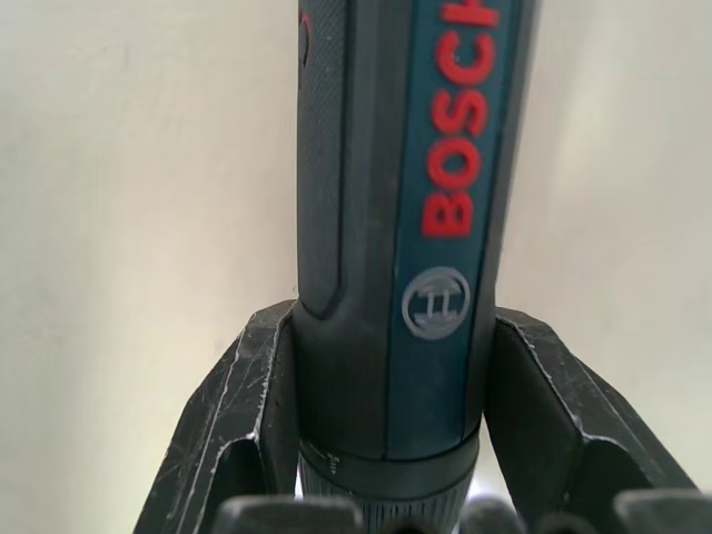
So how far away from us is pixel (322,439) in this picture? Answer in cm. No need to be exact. approx. 8cm
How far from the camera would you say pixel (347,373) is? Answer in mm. approx. 71mm
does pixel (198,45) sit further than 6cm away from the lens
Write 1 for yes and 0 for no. 1
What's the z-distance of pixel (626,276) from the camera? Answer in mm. approx. 94mm
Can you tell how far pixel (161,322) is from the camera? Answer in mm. approx. 123mm
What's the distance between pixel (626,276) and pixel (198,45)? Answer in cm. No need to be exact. approx. 11cm
